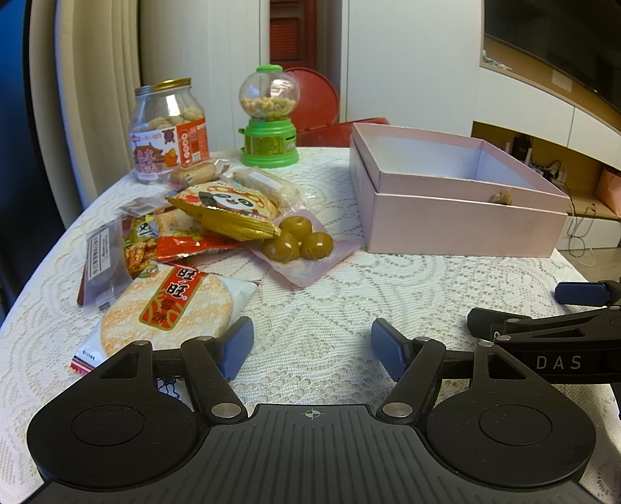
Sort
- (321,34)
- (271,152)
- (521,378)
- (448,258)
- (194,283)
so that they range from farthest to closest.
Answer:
(321,34)
(271,152)
(448,258)
(194,283)
(521,378)

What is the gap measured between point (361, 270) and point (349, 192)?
0.138 meters

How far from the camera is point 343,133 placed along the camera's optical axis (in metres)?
0.541

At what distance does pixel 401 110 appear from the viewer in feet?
2.493

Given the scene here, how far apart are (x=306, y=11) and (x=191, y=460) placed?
1.193 metres

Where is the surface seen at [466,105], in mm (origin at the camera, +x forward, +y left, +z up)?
(743, -500, 489)

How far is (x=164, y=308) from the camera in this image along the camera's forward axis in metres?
0.150

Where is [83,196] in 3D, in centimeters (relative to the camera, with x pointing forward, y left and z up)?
(39.7, 41.1, 11.0)

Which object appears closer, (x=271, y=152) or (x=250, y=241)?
(x=250, y=241)

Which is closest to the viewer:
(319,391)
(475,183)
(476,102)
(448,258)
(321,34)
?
(319,391)

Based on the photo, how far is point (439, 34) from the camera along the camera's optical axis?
605mm

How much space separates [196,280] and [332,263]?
9.8 cm

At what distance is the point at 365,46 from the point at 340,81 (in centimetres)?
13.2

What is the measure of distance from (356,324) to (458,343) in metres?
0.065

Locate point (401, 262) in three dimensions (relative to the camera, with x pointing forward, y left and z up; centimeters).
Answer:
(21.9, -7.0, -0.4)

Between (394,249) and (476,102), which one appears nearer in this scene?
(394,249)

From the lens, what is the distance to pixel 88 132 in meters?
0.376

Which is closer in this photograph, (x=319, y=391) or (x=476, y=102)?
(x=319, y=391)

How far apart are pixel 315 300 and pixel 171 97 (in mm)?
343

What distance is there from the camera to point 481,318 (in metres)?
0.151

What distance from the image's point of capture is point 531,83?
677 mm

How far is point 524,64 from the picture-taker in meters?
0.725

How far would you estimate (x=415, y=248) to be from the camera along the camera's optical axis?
22.3 centimetres
